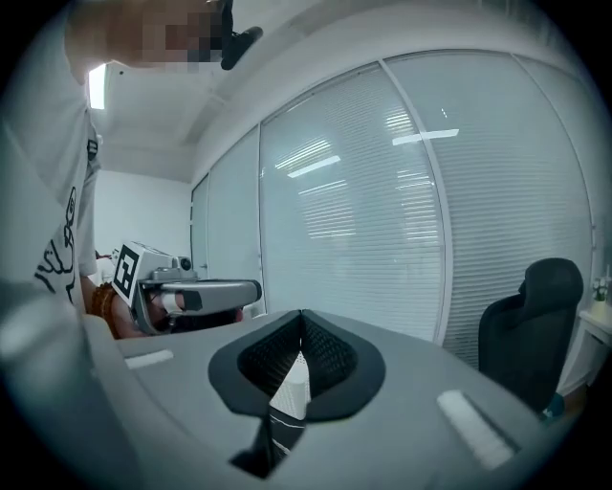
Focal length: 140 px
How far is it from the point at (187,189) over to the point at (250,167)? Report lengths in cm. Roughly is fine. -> about 198 cm
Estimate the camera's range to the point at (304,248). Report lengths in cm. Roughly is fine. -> about 86 cm
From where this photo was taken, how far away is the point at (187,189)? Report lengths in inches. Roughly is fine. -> about 85 in
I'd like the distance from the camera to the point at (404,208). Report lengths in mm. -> about 547 mm
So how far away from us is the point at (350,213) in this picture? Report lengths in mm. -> about 697 mm
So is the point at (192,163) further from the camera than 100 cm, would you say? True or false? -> true
